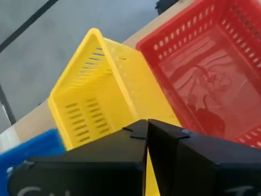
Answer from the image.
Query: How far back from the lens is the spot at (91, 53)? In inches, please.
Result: Roughly 6.7 in from the viewpoint.
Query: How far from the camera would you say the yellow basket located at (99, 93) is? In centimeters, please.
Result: 24.2 cm or so.
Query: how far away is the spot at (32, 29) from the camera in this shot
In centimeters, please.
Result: Roughly 143.2 cm.
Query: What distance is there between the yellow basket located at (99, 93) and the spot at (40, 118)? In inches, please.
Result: ~4.3 in
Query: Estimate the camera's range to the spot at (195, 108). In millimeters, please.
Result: It's roughly 215 mm from the lens.
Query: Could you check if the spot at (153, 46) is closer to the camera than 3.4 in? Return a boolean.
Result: false
